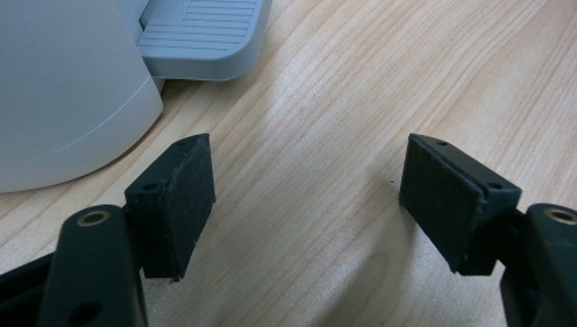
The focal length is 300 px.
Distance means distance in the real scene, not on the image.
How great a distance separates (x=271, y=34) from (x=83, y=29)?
0.084m

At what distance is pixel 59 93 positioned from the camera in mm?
75

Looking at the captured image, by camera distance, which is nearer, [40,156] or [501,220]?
[501,220]

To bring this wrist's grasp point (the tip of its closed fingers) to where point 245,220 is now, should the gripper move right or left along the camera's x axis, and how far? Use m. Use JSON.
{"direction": "left", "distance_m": 0.025}

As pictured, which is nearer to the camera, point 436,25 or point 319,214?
point 319,214

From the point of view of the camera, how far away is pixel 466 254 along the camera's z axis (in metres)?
0.066

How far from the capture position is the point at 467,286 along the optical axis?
0.298 ft

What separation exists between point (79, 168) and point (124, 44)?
0.045 meters

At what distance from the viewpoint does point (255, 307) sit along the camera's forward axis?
0.088 meters

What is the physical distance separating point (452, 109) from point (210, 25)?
9.9cm

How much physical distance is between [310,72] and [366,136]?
0.038 m

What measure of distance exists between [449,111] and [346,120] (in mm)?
43

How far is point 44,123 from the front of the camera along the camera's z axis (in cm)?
7.9

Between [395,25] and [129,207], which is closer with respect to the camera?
[129,207]

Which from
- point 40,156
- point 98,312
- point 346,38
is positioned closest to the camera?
point 98,312

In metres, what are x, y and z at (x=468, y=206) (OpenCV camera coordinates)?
(0.040, 0.010, 0.064)

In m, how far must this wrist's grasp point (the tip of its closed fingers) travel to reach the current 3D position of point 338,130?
0.022

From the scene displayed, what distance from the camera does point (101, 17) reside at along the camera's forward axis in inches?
2.83

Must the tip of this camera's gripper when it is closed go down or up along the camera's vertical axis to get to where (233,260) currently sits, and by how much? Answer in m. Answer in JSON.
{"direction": "down", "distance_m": 0.025}

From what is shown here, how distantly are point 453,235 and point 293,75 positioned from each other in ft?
0.287

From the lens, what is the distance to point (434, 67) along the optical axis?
130 mm

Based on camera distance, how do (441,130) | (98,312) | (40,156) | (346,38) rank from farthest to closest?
(346,38)
(441,130)
(40,156)
(98,312)

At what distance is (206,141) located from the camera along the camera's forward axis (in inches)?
3.64

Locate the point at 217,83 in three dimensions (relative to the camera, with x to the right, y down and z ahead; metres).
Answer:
(-0.030, -0.033, 0.125)

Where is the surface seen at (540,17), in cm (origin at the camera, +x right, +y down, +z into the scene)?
(12.6, -7.3, 14.6)

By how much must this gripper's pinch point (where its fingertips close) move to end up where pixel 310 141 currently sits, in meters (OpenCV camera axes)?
(-0.002, -0.015, 0.001)

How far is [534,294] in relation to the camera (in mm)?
56
